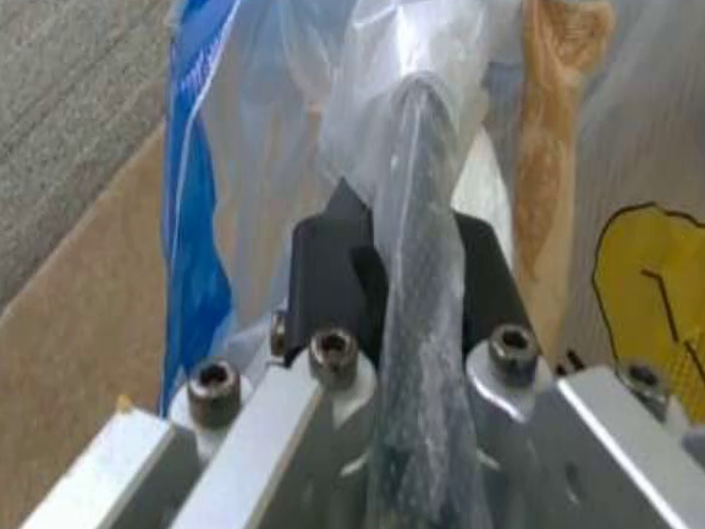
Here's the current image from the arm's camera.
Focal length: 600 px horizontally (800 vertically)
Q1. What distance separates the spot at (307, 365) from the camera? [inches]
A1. 3.7 inches

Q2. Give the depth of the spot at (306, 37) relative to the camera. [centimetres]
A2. 14.4 centimetres

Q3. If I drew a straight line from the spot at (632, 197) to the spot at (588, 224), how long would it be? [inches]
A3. 0.6 inches

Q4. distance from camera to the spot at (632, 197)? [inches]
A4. 8.3 inches

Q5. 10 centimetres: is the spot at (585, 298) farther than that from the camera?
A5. yes

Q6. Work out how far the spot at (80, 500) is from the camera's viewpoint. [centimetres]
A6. 7.3 centimetres

